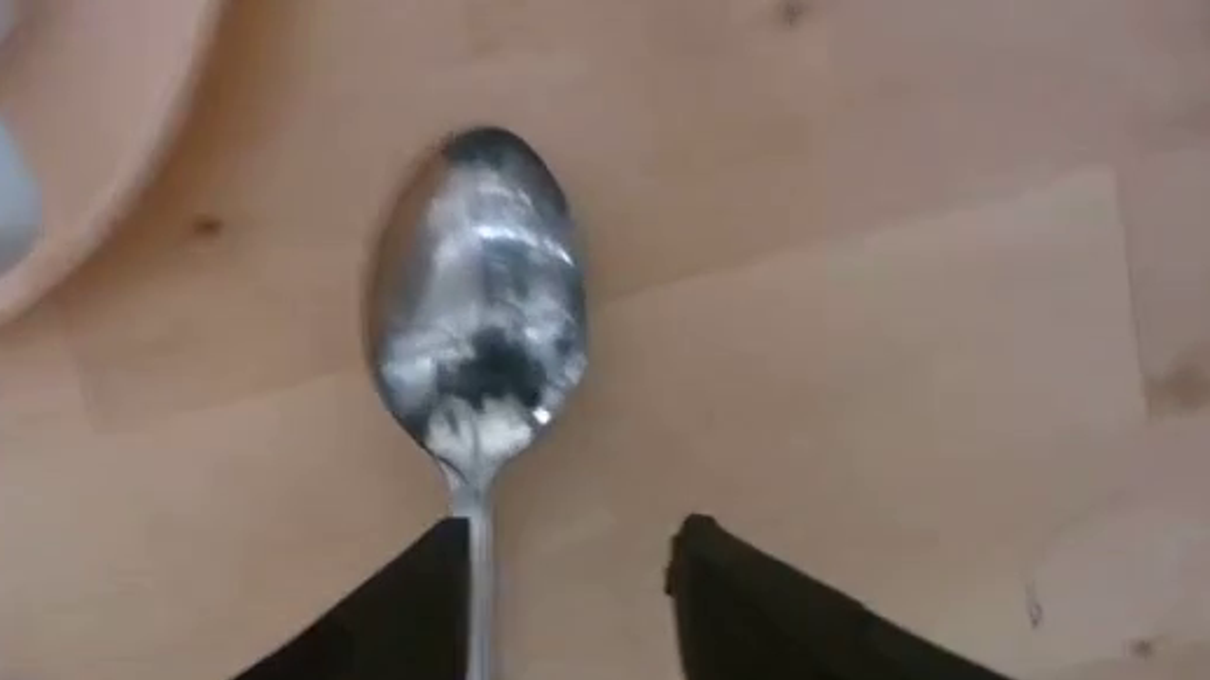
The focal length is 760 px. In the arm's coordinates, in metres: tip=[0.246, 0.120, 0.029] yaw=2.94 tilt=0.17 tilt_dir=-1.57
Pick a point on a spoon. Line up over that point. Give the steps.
Spoon: pixel (473, 295)
Where the gripper would land: (556, 492)
Offset right in the image ≈ -0.014 m
Offset up in the image ≈ 0.038 m
Image right, in the arm's axes = (cos(yaw), sin(yaw)) = (cos(2.94), sin(2.94)) = (-0.980, 0.200)
Image up, in the arm's axes = (-sin(yaw), cos(yaw)) = (-0.200, -0.980)
Move = offset right × image right + offset up × image up = -0.014 × (-0.980, 0.200) + 0.038 × (-0.200, -0.980) = (0.006, -0.040) m
Target = tip + move = (0.246, 0.120) + (0.006, -0.040) = (0.252, 0.080) m
Distance to move = √(0.006² + (-0.040)²) = 0.040 m
Lined up before moving (within 0.02 m)? 0.040 ≥ 0.02, so no
